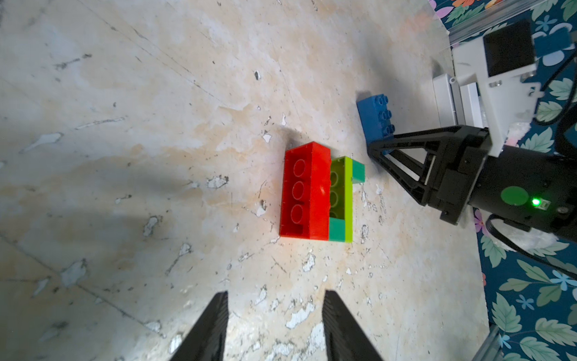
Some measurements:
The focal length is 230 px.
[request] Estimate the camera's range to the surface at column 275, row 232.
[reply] Looks like 17.1 cm.
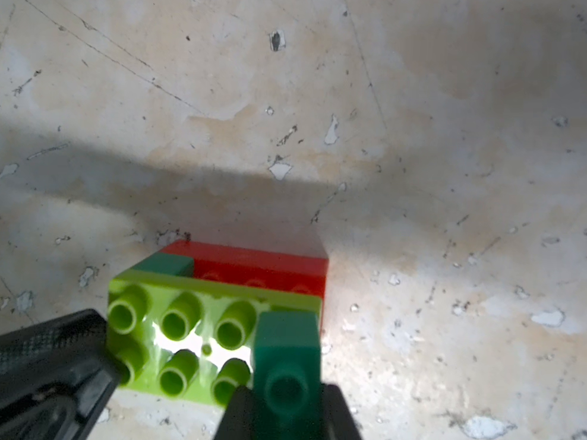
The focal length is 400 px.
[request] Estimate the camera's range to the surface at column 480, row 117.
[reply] Looks like 14.2 cm.
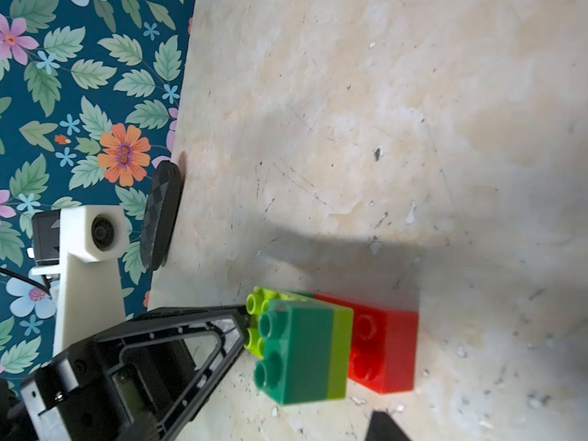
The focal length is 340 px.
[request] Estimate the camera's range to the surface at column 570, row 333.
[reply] Looks like 11.2 cm.
